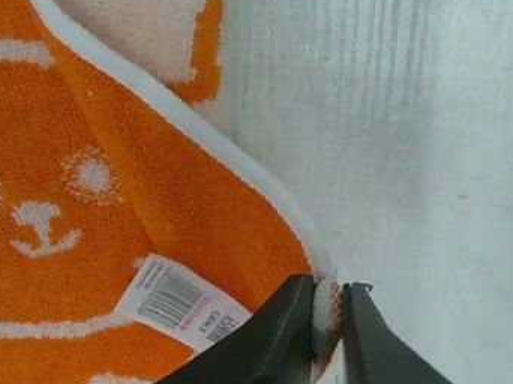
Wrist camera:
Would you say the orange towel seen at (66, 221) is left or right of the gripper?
left
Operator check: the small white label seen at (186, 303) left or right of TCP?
left
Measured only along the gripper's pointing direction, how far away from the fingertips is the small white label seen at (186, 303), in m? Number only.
0.014
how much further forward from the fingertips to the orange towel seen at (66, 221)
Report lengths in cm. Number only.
2.9
